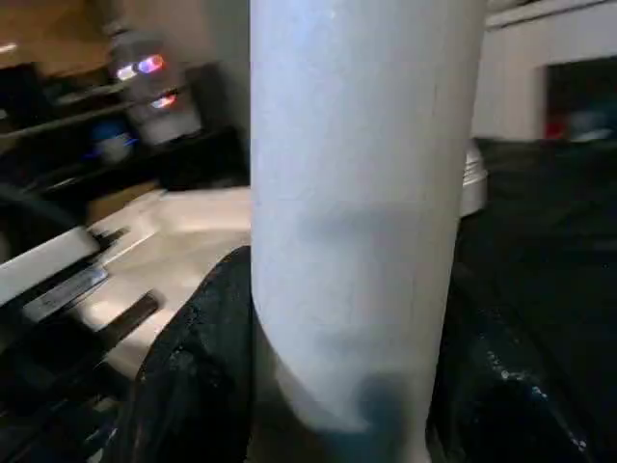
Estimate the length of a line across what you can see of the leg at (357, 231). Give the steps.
Real size ~ 3.7 cm
Edges: (252, 231), (455, 231)
Apparent size = 455 - 252 = 203 px
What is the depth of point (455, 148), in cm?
6.1
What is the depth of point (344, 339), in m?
0.07
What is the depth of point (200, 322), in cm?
6.7
